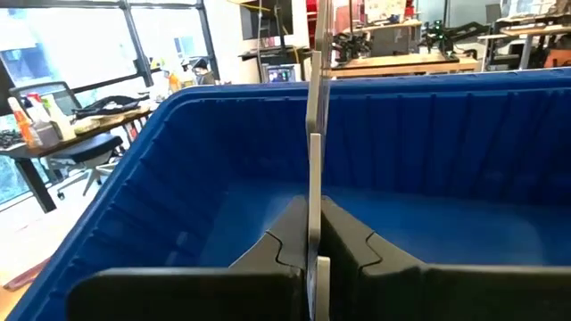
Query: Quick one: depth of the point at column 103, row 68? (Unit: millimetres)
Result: ~3284 mm
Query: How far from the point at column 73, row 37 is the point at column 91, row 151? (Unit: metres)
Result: ~1.573 m
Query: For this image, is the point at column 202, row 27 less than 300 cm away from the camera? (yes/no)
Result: no
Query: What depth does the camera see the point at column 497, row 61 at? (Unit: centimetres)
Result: ~370.1 cm
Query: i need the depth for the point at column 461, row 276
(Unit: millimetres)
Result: ~35 mm
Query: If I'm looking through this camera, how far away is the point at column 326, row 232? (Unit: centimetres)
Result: ~8.2 cm
